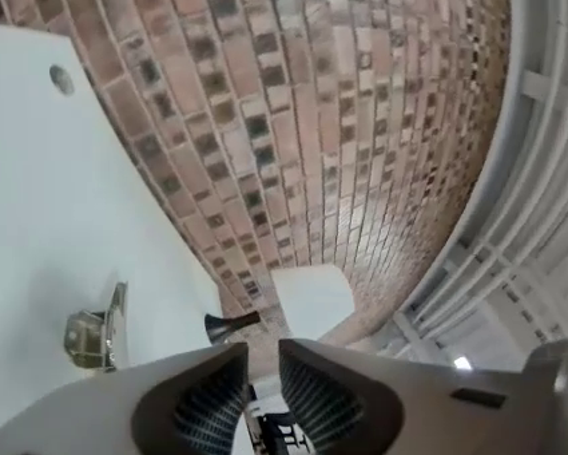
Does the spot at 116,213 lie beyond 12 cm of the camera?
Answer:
Yes.
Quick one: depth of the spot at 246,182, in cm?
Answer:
Estimated at 49.2 cm.
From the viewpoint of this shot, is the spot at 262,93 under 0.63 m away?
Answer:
Yes.
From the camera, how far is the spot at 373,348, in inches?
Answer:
Somewhere near 105.5 in.
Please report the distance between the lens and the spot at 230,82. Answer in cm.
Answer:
33.8 cm, roughly.
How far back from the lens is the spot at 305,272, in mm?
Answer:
I'd say 463 mm.
